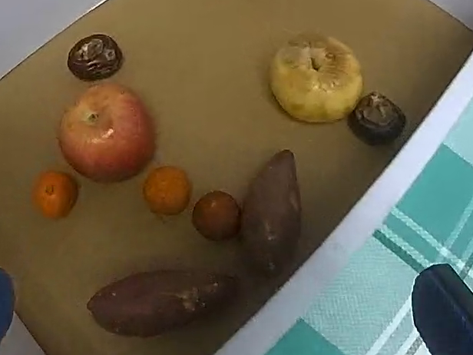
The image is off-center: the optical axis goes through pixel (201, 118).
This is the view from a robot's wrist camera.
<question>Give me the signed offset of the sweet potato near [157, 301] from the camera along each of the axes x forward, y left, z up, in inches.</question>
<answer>(10.2, 1.2, -3.8)</answer>
